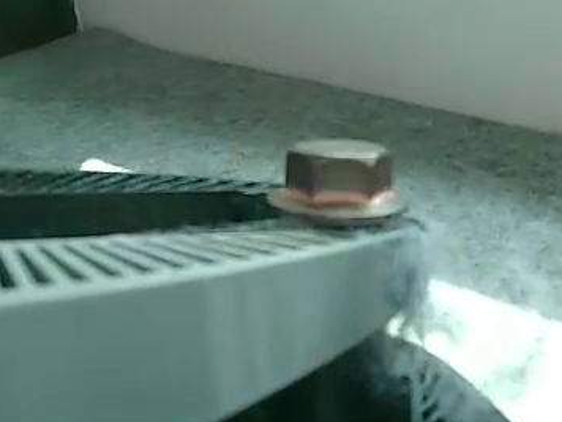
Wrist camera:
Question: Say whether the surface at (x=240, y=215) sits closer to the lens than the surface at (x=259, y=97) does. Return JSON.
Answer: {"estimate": true}

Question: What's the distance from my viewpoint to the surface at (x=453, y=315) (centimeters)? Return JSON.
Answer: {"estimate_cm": 32.5}

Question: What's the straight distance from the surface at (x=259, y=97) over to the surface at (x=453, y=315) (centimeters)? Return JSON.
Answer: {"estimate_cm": 30.4}

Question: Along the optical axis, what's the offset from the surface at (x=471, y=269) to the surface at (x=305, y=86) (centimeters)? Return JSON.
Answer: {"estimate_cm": 23.6}

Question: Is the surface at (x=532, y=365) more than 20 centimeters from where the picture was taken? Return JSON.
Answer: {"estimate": true}

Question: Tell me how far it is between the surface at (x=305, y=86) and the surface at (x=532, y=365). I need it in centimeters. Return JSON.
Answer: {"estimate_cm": 35.4}

